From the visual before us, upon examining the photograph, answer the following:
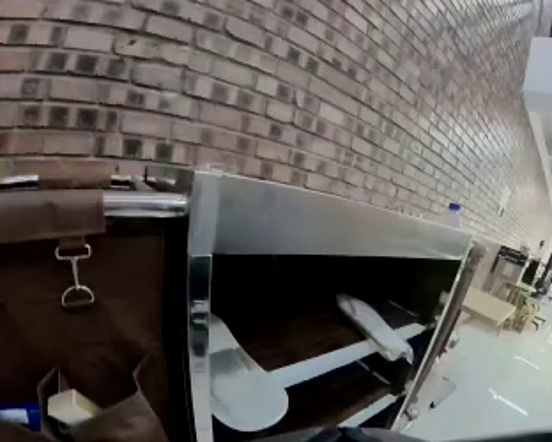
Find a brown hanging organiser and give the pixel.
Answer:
[55,333]

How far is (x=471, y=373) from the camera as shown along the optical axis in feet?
5.356

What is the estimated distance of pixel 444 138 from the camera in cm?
133.8

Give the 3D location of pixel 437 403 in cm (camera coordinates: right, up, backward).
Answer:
(106.8, -119.2, -127.8)

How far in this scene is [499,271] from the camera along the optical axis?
103.79 inches

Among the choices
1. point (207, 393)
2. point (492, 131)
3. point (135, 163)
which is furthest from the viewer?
point (492, 131)

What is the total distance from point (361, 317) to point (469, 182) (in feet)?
5.356

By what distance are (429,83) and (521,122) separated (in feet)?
5.951

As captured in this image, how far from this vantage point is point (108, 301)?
0.251 m

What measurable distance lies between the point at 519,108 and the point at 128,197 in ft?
9.925

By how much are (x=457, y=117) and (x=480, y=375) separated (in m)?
2.107

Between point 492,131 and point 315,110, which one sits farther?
point 492,131

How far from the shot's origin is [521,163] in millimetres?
2266

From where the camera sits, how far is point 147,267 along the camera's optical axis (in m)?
0.271

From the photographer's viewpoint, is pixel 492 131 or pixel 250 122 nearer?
pixel 250 122

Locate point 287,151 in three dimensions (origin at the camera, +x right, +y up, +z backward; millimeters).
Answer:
(33, 224, -892)

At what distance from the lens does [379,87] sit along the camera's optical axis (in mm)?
1016

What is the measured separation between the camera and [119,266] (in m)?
0.252
